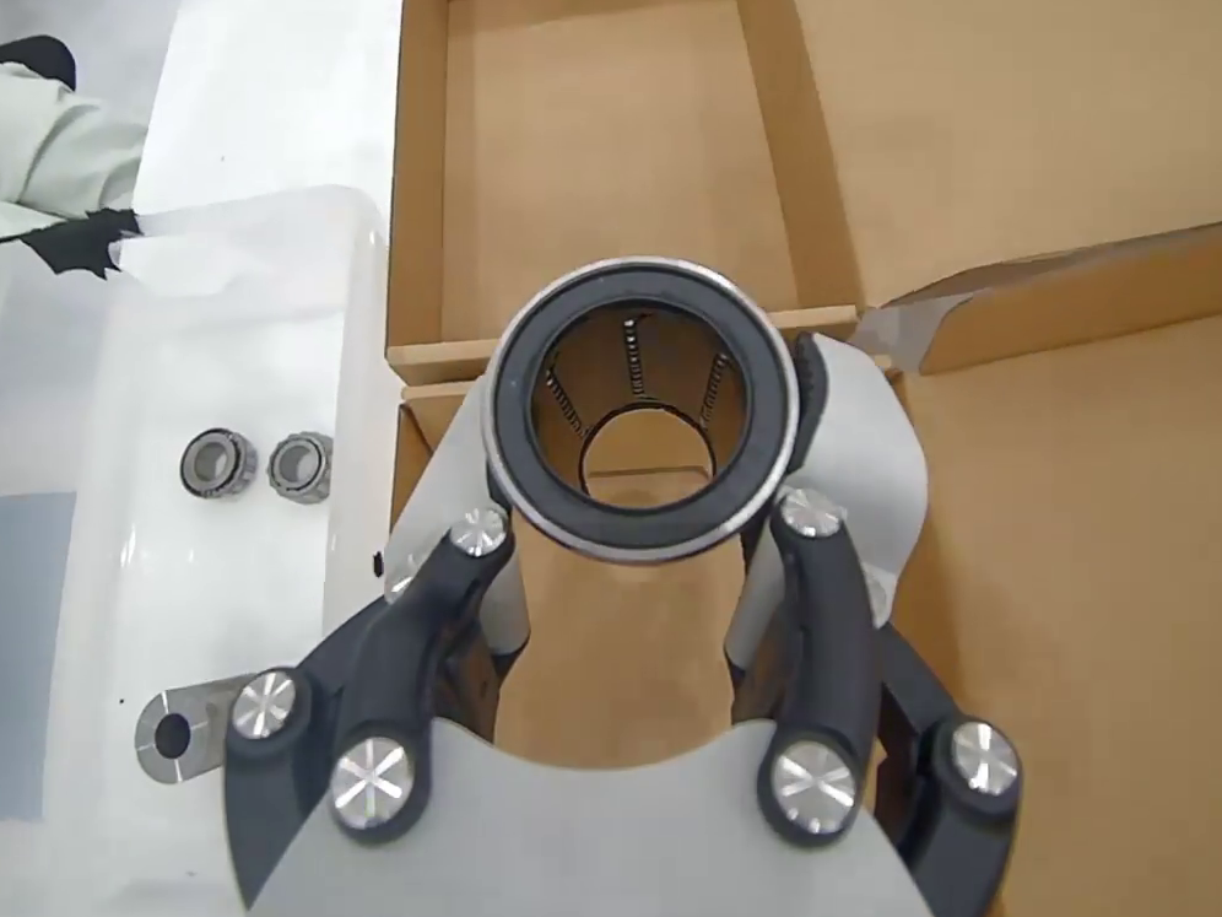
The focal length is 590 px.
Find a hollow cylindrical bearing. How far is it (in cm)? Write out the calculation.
Position in the image: (216, 460)
Edges: (180, 463), (257, 463)
Size in pixels = 257 − 180 = 77 px
Real size ≈ 4.0 cm
Depth = focal length × real size ÷ size in pixels = 590 × 4.0 ÷ 77 = 30.6 cm
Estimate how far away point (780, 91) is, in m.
0.318
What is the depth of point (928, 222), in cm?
24.2
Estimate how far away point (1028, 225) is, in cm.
22.9
